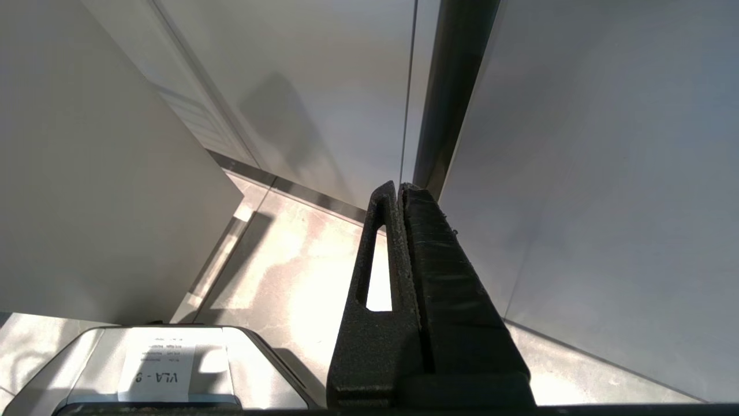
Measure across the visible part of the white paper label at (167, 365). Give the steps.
Physical size ≈ 10.1 cm
Edges: (124, 363), (191, 367)
Apparent size = √((191 − 124)² + (367 − 363)²) = 67 px
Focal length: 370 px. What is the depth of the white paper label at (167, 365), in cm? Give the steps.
Depth = focal length × physical size / apparent size = 370 × 10.1 / 67 = 55.8 cm
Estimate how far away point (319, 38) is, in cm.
36.7
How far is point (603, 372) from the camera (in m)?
0.718
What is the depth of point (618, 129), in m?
0.203
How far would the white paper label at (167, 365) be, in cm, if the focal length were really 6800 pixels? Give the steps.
Depth = focal length × physical size / apparent size = 6800 × 10.1 / 67 = 1025.1 cm
